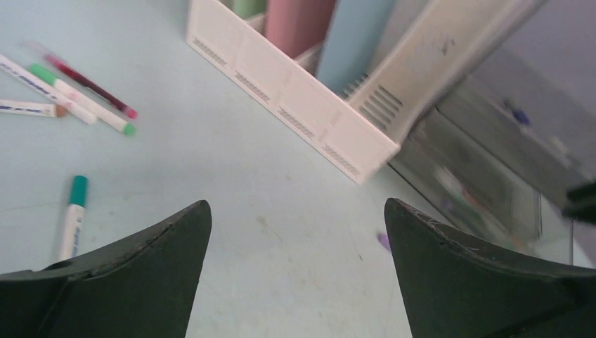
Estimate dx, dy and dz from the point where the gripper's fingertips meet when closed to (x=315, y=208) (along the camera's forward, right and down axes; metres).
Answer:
(0.224, 0.022, 0.030)

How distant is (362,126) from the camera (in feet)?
1.193

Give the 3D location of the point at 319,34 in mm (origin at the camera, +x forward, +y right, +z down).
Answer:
(429, 28, -194)

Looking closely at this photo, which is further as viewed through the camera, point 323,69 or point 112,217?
point 323,69

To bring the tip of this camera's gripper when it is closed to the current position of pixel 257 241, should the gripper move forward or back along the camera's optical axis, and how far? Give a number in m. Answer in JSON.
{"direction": "forward", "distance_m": 0.172}

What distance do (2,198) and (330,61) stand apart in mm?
363

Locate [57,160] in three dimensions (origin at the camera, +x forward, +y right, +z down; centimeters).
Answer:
(28.6, -23.1, -1.0)

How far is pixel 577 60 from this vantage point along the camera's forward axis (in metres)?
0.455

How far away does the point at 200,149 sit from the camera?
35.5cm

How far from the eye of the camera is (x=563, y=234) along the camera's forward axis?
1.289 ft

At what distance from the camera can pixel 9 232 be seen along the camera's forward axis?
0.797 feet

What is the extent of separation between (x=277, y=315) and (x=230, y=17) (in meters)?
0.344

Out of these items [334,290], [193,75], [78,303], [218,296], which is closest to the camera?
[78,303]

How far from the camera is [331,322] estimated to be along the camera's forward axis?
305mm

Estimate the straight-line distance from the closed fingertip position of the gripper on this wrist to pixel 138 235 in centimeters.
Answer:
7.2

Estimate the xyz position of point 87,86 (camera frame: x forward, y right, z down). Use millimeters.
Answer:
(335, -238, -94)

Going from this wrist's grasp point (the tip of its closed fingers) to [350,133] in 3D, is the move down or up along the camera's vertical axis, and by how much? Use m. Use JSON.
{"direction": "up", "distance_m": 0.064}

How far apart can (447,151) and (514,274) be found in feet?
1.324

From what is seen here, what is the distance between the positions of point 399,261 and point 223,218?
229 mm

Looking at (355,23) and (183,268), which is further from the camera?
(355,23)

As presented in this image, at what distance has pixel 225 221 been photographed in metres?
0.319

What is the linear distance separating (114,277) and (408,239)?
0.098 meters

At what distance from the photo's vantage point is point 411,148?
0.351 meters

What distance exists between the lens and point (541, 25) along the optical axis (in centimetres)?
45.4

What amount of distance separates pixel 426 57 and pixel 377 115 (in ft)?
0.385

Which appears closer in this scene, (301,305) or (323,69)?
(301,305)

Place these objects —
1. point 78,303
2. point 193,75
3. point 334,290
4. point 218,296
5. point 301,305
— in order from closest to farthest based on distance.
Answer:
point 78,303, point 218,296, point 301,305, point 334,290, point 193,75
